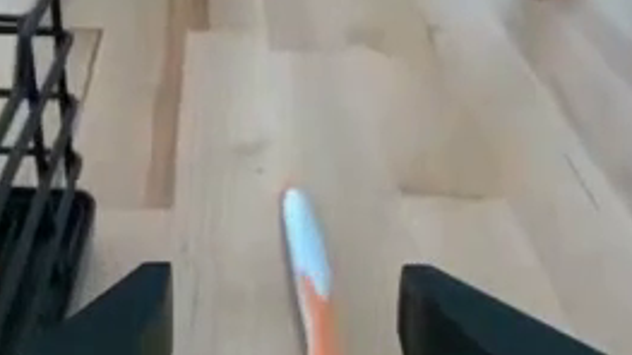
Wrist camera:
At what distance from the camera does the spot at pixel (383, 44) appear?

16.7 inches.

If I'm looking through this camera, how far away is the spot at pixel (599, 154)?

14.0 inches.

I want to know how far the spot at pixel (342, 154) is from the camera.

13.1 inches.

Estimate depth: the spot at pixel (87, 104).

13.5 inches.

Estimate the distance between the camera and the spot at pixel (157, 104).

13.8 inches.

